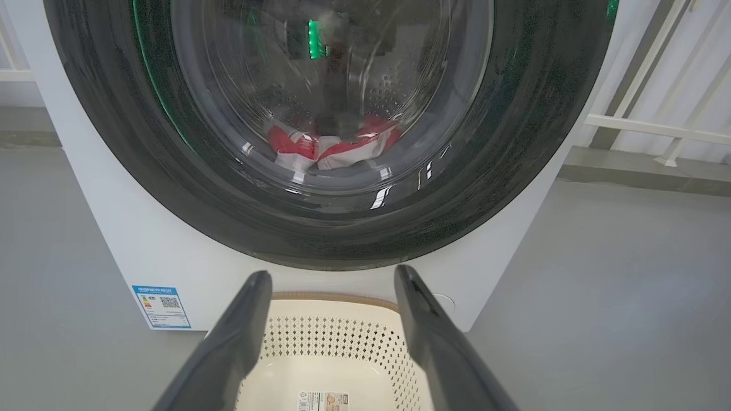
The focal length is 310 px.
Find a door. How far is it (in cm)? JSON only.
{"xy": [127, 158], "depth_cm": 30.4}
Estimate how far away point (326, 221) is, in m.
0.355
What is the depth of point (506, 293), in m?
0.670
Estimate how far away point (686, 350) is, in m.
0.574
